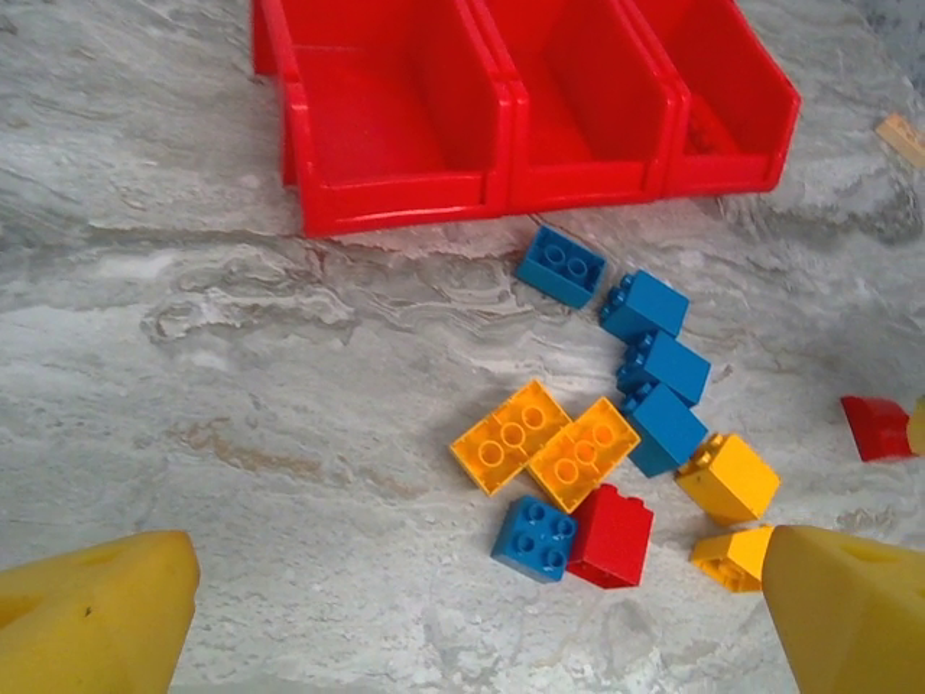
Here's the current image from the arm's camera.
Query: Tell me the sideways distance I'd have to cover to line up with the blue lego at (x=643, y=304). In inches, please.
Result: Right: 4.0 inches
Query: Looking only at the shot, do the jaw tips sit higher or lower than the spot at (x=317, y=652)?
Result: Higher
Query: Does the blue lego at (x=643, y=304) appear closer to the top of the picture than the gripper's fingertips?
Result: Yes
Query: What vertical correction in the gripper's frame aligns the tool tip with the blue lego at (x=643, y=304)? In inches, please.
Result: Down: 2.1 inches
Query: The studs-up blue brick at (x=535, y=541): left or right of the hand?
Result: Right
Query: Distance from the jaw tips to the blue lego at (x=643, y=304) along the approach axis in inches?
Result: 10.0 inches
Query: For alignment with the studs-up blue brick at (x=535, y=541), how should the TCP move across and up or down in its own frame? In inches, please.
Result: Right: 1.1 inches, then down: 5.0 inches
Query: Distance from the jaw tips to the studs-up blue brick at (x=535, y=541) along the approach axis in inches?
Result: 5.3 inches
